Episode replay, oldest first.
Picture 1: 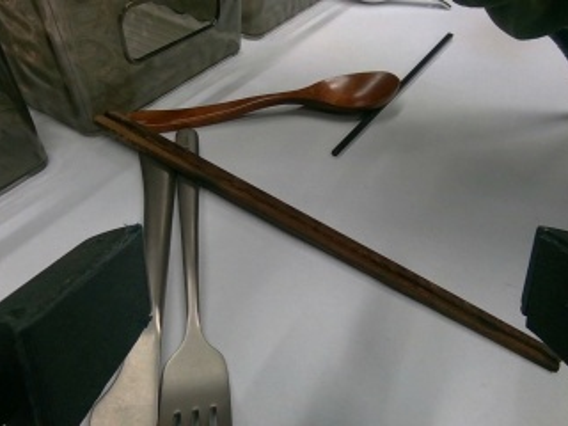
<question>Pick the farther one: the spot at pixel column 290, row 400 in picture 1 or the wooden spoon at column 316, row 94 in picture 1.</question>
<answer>wooden spoon at column 316, row 94 in picture 1</answer>
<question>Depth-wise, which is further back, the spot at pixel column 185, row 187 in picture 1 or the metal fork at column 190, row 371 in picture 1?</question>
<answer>spot at pixel column 185, row 187 in picture 1</answer>
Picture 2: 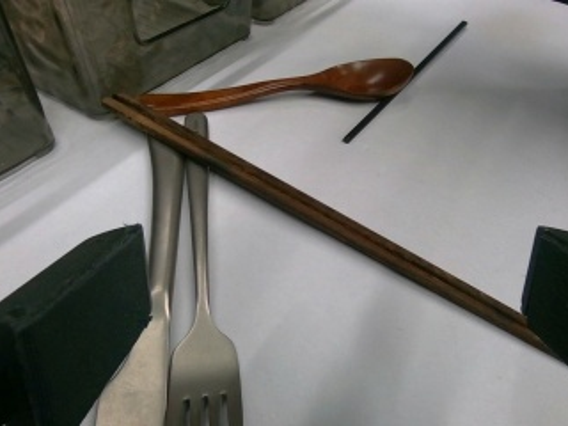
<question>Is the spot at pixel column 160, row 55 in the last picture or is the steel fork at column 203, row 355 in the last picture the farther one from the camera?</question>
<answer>spot at pixel column 160, row 55 in the last picture</answer>
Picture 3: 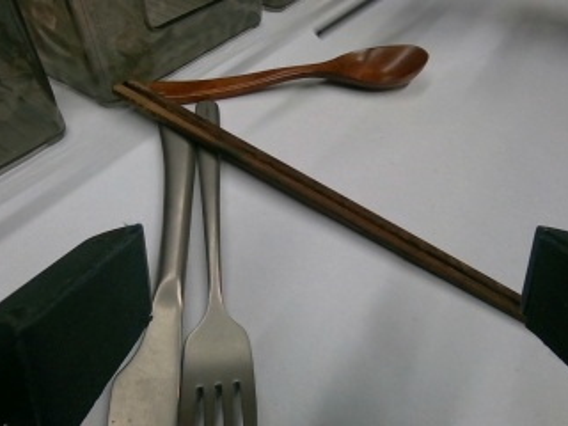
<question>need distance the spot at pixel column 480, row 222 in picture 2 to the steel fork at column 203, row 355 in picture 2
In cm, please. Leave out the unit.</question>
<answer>15.1</answer>
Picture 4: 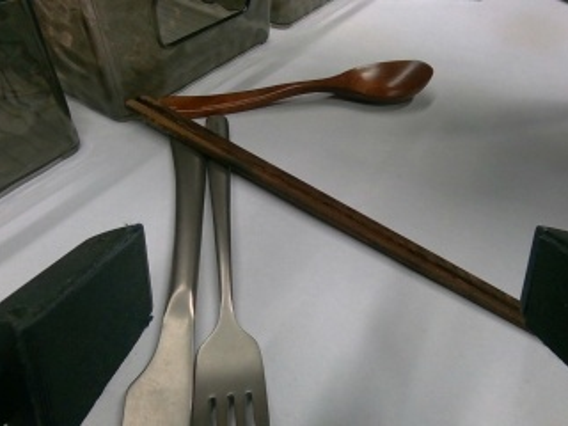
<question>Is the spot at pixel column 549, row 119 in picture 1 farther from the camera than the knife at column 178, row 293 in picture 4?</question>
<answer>Yes</answer>
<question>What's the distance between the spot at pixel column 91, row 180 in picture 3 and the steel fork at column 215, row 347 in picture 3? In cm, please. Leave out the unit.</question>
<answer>10.2</answer>
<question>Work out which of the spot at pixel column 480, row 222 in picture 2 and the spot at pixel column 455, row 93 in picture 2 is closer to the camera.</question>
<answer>spot at pixel column 480, row 222 in picture 2</answer>
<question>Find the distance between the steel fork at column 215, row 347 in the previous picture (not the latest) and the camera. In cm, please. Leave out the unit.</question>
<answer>13.6</answer>
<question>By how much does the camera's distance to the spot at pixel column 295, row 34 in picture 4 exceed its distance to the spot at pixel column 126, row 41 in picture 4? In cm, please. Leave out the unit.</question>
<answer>12.0</answer>
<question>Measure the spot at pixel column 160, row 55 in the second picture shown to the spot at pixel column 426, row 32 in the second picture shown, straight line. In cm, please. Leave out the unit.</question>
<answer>24.8</answer>
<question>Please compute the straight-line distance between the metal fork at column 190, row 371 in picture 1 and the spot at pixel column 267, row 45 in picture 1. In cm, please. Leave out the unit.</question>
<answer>27.0</answer>
